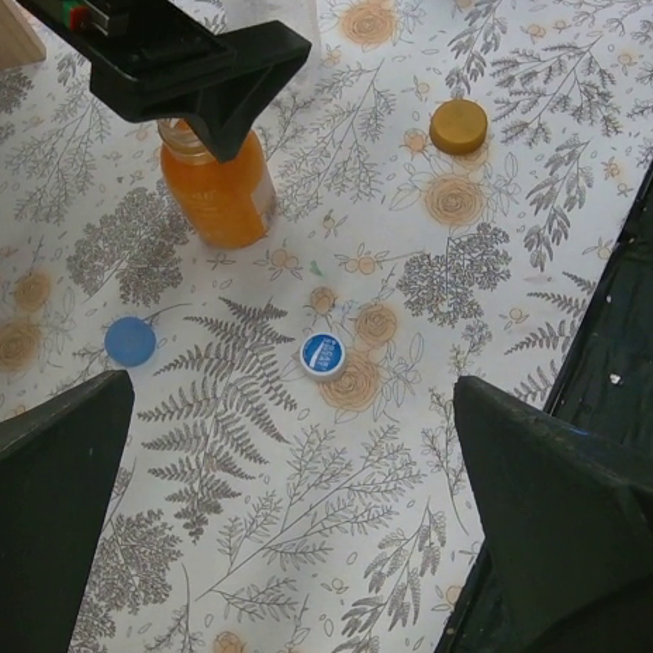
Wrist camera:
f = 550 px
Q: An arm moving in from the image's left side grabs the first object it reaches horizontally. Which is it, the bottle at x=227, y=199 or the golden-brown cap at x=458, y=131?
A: the bottle
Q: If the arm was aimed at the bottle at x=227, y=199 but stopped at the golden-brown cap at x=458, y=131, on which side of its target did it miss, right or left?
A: right
